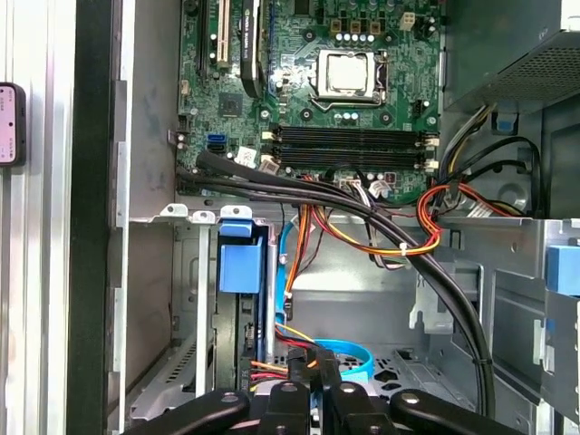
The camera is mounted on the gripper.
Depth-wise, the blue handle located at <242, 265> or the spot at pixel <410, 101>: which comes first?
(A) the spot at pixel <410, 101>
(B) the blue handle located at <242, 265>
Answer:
B
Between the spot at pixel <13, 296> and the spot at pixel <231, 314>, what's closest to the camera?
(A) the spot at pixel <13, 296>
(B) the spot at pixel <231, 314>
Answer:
B
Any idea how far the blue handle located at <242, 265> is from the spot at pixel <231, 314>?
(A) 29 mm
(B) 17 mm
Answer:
A
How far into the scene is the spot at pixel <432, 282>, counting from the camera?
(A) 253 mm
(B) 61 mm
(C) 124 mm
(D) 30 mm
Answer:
A
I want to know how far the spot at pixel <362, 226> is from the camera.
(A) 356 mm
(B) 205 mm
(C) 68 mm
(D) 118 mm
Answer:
A
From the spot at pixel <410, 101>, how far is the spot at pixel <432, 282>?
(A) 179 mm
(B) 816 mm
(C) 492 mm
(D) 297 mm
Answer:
A
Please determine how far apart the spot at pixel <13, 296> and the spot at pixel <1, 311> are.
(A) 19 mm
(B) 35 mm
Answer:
A
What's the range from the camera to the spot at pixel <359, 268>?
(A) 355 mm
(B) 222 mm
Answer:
A
